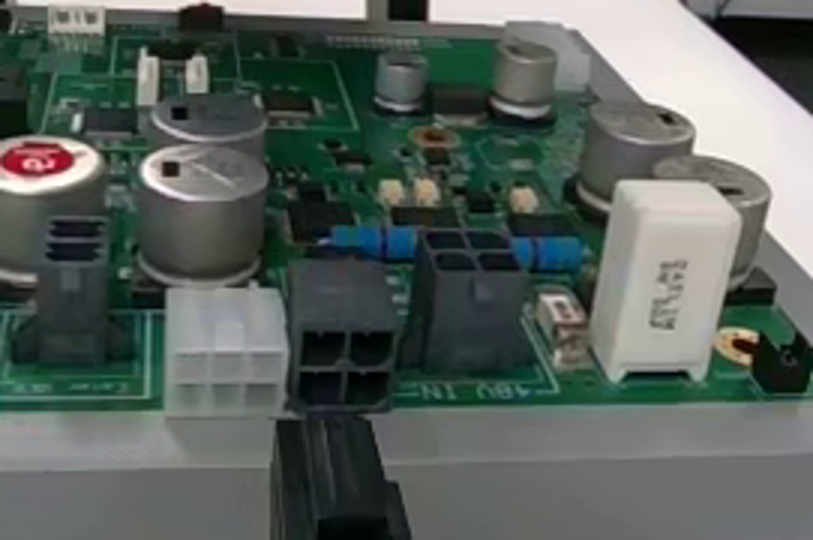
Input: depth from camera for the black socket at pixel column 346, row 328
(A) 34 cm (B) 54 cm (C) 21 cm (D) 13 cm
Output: D
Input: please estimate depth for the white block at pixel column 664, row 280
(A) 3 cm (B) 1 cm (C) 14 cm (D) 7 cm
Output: C
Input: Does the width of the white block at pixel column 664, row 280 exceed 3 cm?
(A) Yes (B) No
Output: B
